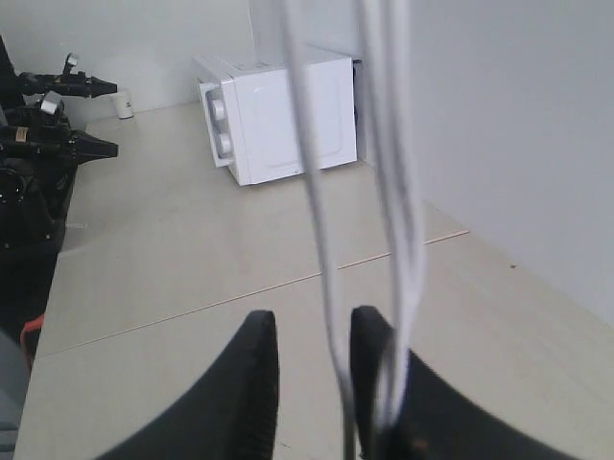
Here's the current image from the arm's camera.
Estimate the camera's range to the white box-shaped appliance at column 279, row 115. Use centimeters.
106.6cm
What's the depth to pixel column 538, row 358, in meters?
0.566m
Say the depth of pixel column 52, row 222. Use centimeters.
98.1cm
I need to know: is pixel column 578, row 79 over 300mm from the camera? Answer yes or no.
yes
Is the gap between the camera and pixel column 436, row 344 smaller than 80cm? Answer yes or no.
yes
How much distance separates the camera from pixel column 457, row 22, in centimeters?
74.0cm
